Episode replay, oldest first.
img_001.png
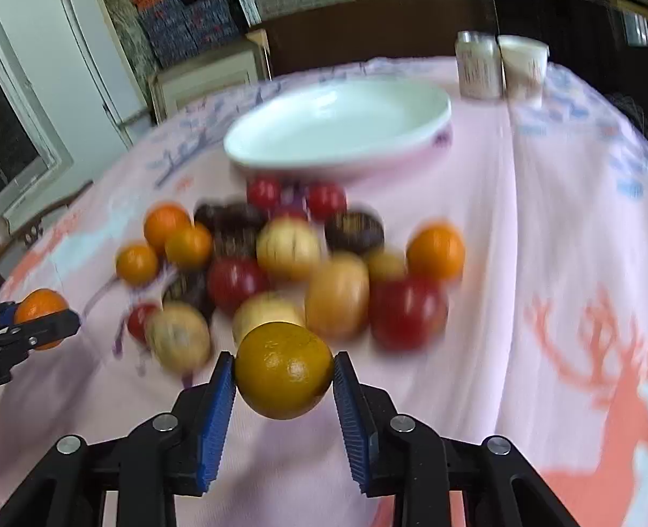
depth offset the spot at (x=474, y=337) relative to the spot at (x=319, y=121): -9in
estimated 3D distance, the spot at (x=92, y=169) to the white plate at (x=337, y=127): 52in
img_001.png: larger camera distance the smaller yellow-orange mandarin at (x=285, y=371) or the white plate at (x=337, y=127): the white plate
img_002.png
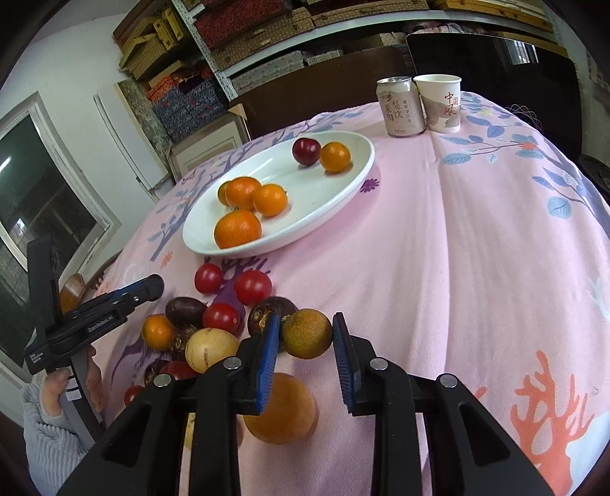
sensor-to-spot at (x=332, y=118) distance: 18in
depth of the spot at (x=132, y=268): 14in
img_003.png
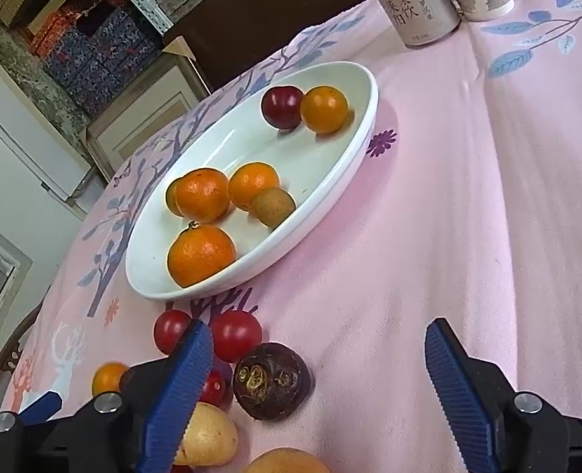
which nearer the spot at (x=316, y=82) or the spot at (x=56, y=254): the spot at (x=316, y=82)
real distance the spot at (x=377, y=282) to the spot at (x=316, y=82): 9in
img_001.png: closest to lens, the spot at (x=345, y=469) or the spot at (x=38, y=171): the spot at (x=345, y=469)
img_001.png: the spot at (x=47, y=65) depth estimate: 32in
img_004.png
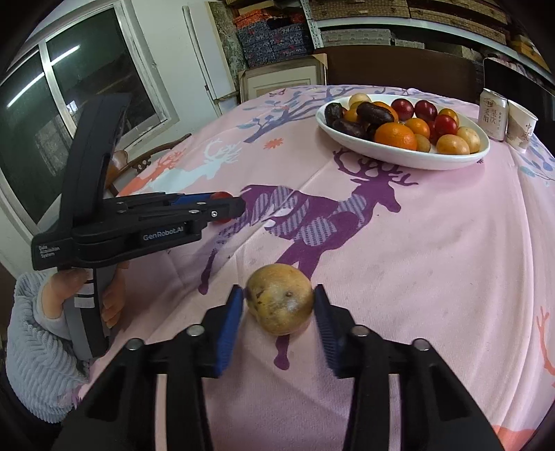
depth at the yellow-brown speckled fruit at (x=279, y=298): 4in
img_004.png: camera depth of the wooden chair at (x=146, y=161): 36in
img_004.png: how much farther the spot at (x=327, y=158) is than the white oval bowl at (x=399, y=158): 3in
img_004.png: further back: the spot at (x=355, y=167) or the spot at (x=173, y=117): the spot at (x=173, y=117)
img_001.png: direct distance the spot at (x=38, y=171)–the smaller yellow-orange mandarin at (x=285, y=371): 61in
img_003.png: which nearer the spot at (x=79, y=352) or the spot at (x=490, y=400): the spot at (x=490, y=400)
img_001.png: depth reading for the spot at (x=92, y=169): 46in
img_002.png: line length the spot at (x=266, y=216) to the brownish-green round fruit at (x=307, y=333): 7in
